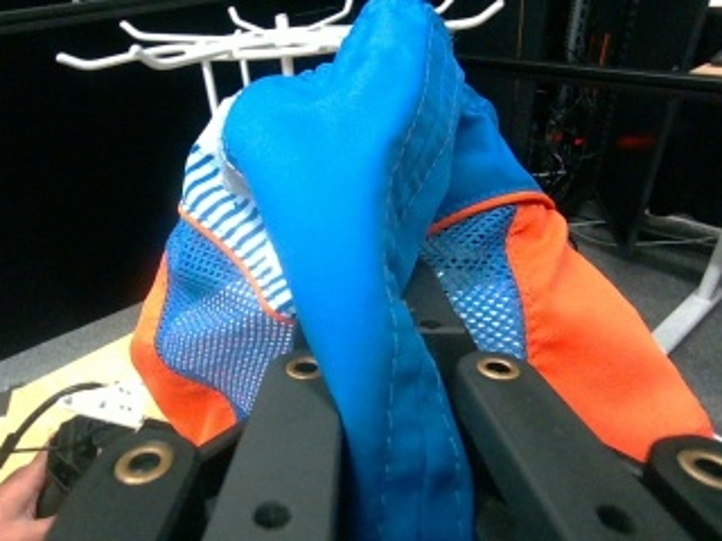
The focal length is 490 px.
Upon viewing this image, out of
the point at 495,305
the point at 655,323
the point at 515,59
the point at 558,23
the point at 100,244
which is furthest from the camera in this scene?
the point at 558,23

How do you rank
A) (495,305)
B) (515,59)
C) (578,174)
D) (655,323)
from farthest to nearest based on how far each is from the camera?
(578,174)
(655,323)
(515,59)
(495,305)

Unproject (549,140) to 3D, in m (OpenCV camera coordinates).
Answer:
(0.697, -0.485, 1.880)

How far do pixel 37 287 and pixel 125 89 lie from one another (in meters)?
0.610

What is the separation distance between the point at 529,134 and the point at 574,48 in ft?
1.605

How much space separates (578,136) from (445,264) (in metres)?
2.058

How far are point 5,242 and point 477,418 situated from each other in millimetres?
1475

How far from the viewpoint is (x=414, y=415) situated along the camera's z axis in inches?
2.75

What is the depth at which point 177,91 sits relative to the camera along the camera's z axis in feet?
4.249

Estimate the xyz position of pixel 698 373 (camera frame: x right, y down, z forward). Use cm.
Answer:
(89.6, 27.4, 137.3)

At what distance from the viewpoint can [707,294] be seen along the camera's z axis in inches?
61.58

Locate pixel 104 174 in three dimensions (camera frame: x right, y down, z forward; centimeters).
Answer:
(-69.4, -26.0, 127.4)

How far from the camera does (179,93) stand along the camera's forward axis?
4.266 ft

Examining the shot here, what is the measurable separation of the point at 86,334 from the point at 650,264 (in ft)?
6.443

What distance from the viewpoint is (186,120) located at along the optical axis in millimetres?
1347

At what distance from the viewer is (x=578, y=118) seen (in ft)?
6.270

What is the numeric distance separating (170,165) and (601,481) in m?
1.483

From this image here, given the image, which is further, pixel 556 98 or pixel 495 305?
pixel 556 98

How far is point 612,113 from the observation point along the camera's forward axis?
1.860m

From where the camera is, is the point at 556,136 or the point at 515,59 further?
the point at 556,136

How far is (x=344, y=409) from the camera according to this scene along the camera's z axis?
68 millimetres

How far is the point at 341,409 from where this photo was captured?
6.8 centimetres

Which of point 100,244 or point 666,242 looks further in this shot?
point 666,242
